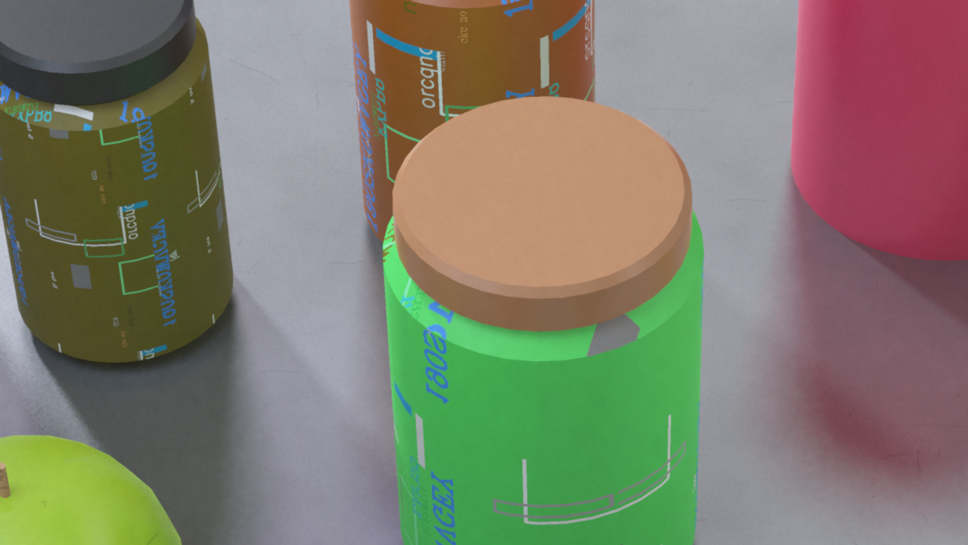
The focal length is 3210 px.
Query: What's the distance to the jar at pixel column 544, row 330 from the camera position?
Result: approx. 77.7 cm
Query: Point column 503, row 285 vs point column 902, row 55: is the first one nearer the camera?
Result: yes
Query: distance from camera to point column 78, row 172?
Result: approx. 87.6 cm
Query: Let me know the depth of point column 354, row 2.
Result: approx. 90.7 cm
Query: What's the spatial distance between point column 78, row 172 and the jar at pixel column 544, row 330?
Result: approx. 16.5 cm
Query: Estimate the camera's range to point column 655, row 403.
Result: approx. 80.5 cm
Query: Could you estimate how far point column 435, row 396 is from the camera?
Result: approx. 80.3 cm
